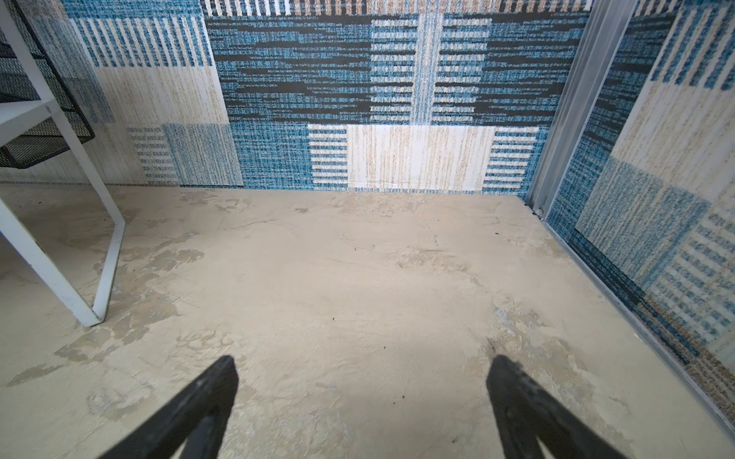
In this picture, how far from the camera is the shelf at x=107, y=258 (meters)? Digits only. -> 0.321
In this image, which is closer: the point at x=66, y=382 or the point at x=208, y=108? -> point at x=66, y=382
Tell me how far into the scene the point at x=318, y=102 sits, measured from the camera. I need it in meters. Digits only. -> 0.437
Relative to the camera, is the point at x=606, y=16 farther off than the point at x=261, y=334? Yes or no? -> Yes
Identify the one closer to the camera: the point at x=470, y=46 or the point at x=464, y=187. -> point at x=470, y=46
For the log: distance between the shelf at x=107, y=258 and the point at x=470, y=46 (meters)? Digits only. -> 0.561
